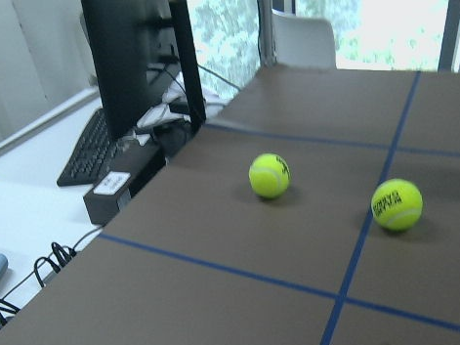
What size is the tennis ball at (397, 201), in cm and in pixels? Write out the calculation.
Real size ≈ 8.0 cm
Edge pixels: (397, 179), (397, 231)
Apparent size = 231 - 179 = 52 px
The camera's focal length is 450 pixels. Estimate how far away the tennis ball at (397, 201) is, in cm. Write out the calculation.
Distance = focal length · real size / apparent size = 450 · 8.0 / 52 = 69.2 cm
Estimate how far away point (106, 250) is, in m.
0.81
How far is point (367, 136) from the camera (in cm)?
98.2
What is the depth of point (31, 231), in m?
1.03
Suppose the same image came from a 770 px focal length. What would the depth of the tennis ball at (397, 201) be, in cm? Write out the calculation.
Distance = focal length · real size / apparent size = 770 · 8.0 / 52 = 118.5 cm
